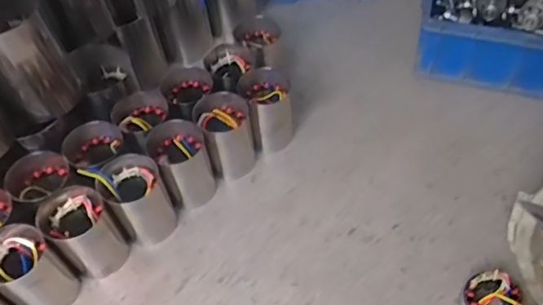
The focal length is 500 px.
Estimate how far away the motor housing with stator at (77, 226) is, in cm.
77.0
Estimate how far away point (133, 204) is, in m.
0.750
